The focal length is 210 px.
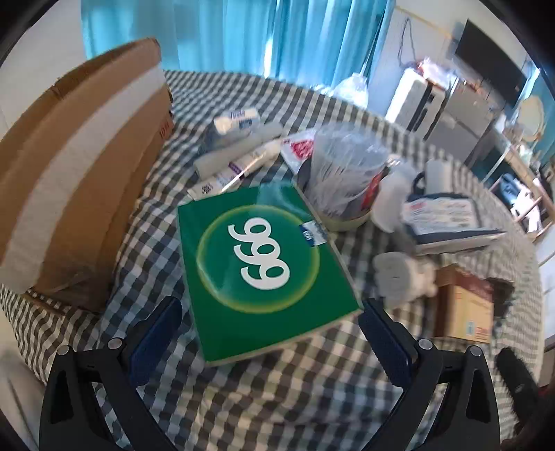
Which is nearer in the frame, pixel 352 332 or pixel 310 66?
pixel 352 332

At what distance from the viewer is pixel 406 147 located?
0.284m

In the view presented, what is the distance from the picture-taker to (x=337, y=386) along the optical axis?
15.4cm

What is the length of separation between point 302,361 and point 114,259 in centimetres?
19.7

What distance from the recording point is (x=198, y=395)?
0.480 feet

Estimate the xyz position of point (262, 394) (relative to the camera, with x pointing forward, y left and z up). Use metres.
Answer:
(0.151, 0.006, -0.138)

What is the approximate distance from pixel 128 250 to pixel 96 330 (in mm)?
102

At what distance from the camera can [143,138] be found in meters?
0.179

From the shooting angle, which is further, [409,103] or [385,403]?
[409,103]

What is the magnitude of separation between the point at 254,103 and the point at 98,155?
0.919ft

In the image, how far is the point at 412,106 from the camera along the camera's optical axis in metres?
0.992

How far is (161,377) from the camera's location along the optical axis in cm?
14.5

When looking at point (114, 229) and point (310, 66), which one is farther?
point (310, 66)

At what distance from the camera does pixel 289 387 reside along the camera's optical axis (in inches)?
6.09

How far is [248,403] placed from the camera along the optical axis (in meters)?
0.147

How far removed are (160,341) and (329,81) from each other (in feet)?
6.865

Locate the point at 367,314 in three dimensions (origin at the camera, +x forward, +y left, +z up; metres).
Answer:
(0.094, -0.049, -0.038)

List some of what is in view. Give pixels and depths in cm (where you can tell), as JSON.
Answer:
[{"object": "green box", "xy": [264, 263]}, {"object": "clear plastic cup", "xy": [343, 170]}, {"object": "brown cardboard box", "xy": [87, 166]}, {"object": "checked cloth", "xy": [278, 399], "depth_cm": 14.9}]
